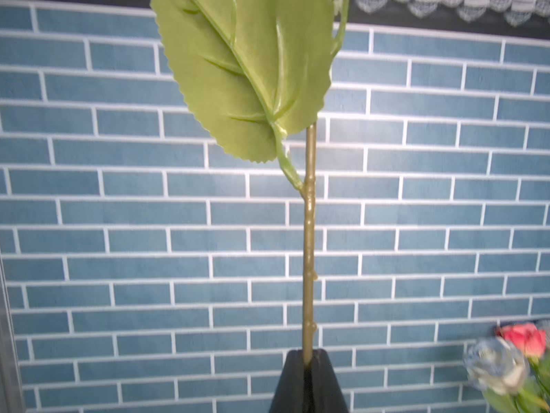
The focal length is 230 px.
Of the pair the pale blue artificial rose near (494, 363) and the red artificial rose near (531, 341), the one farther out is the red artificial rose.
